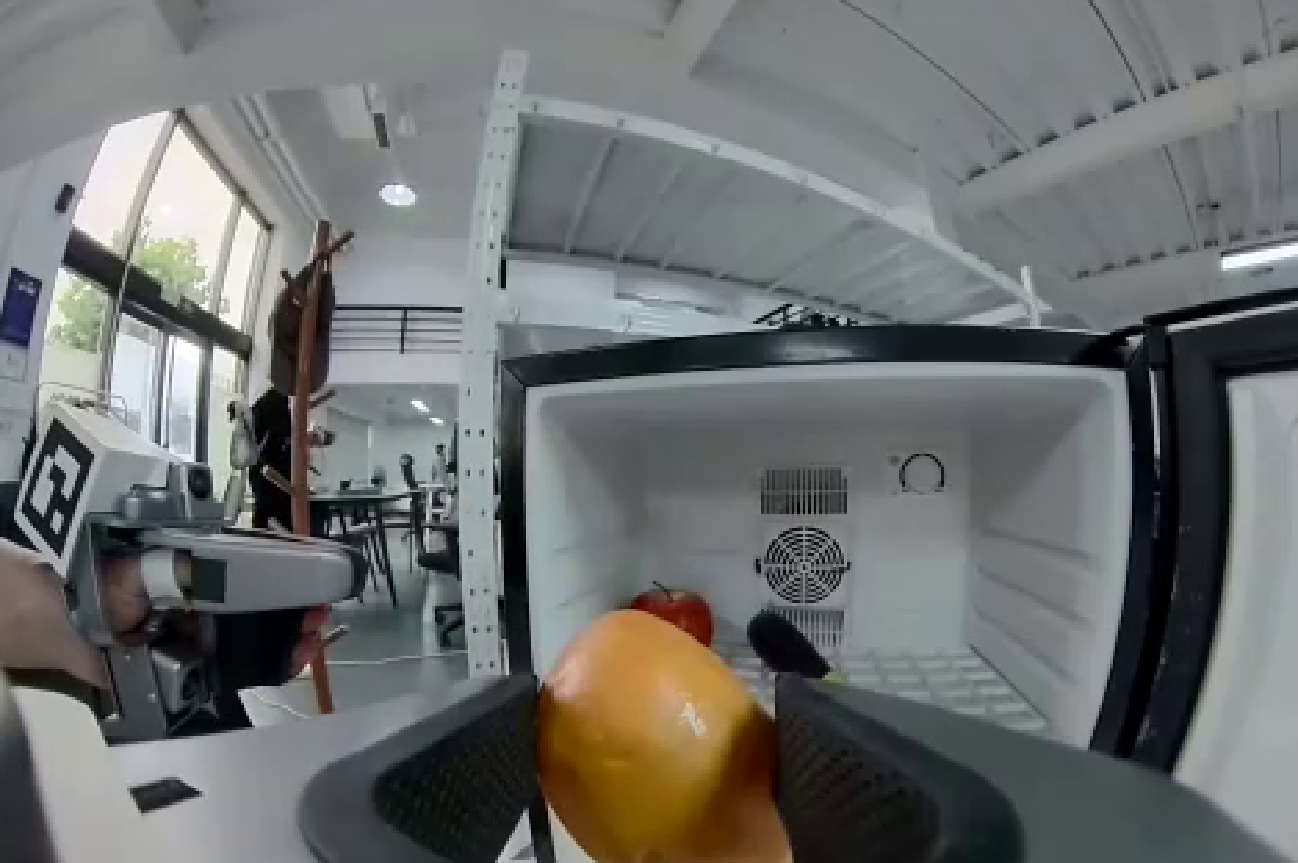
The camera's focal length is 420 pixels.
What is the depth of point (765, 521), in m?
0.43
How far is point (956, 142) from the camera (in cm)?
163.7
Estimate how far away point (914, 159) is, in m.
1.82
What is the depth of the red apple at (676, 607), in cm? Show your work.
Real size ~ 6.8 cm
Edge pixels: (645, 592), (714, 626)
Apparent size = sqrt((714 - 645)**2 + (626 - 592)**2) = 77 px
Depth = focal length * real size / apparent size = 420 * 6.8 / 77 = 37.1 cm
